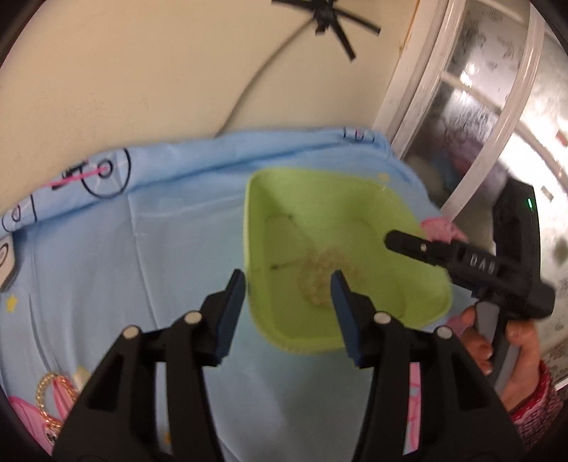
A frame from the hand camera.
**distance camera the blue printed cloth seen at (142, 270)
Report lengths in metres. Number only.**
0.164

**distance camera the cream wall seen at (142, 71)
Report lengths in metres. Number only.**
0.158

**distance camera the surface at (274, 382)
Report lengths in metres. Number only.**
0.131

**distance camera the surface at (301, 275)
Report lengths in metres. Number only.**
0.199

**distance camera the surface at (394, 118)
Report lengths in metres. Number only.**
0.433

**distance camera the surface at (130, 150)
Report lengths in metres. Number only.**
0.202

